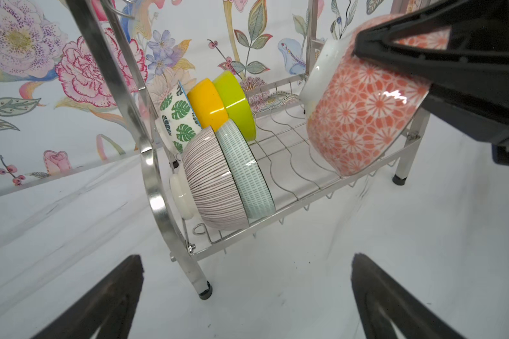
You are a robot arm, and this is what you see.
Should the gripper go down or up in the frame to widen its gap from the coral flower-patterned bowl near (371, 99)? Format: JSON Answer: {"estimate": "down"}
The gripper should line up with the brown-striped bowl near (216, 197); which way should it move sideways? Format: JSON Answer: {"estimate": "left"}
Would you say the brown-striped bowl near (216, 197) is farther from the viewer than the coral flower-patterned bowl near (371, 99), or closer to the viewer? Format: JSON Answer: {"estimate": "farther"}
Please state how far the leaf-print bowl near (178, 117) has to travel left/right, up/down and forward/back, in directions relative to the camera, to get to the brown-striped bowl near (216, 197). (in centimeters) Positive means right and down and forward. Format: JSON Answer: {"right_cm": 6.1, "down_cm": 7.7, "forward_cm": -8.4}
Moving the coral flower-patterned bowl near (371, 99) horizontally to reach the brown-striped bowl near (216, 197): right or left? Format: JSON Answer: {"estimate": "left"}
